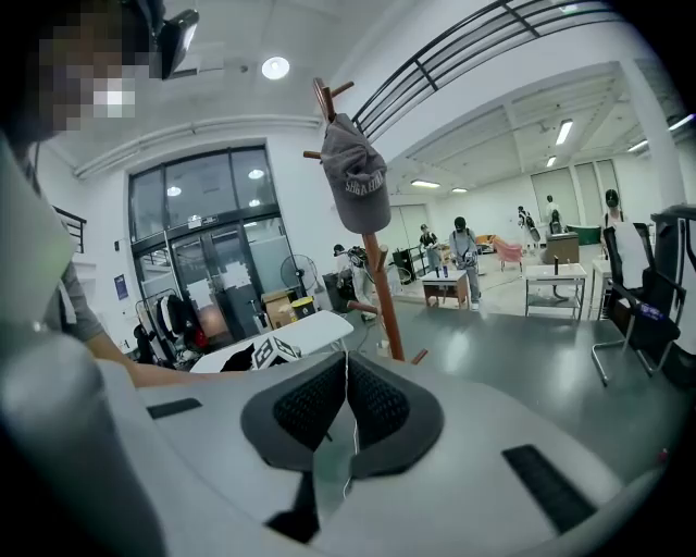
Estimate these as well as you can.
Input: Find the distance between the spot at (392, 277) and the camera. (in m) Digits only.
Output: 3.89
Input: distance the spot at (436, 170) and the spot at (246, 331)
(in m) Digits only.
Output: 5.57
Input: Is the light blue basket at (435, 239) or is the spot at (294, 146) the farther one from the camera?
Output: Not in the image.
